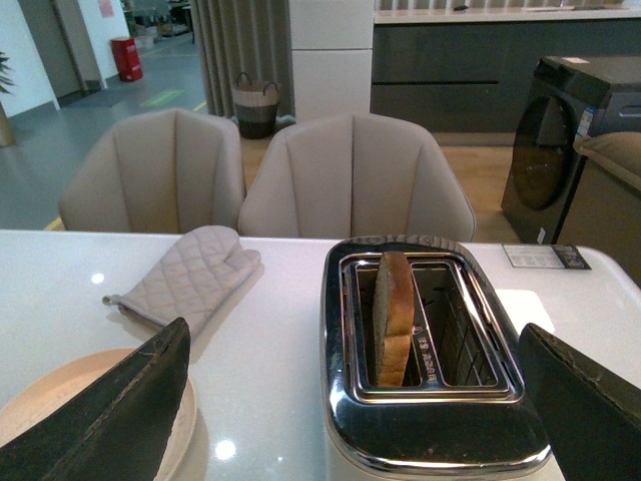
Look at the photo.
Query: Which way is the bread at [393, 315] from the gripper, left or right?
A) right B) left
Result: A)
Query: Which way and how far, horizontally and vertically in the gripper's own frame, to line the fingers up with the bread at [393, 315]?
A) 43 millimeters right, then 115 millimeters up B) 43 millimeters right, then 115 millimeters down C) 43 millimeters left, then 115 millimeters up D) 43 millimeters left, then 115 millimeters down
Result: B)
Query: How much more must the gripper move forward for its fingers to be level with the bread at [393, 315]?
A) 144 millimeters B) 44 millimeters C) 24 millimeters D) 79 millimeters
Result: A)
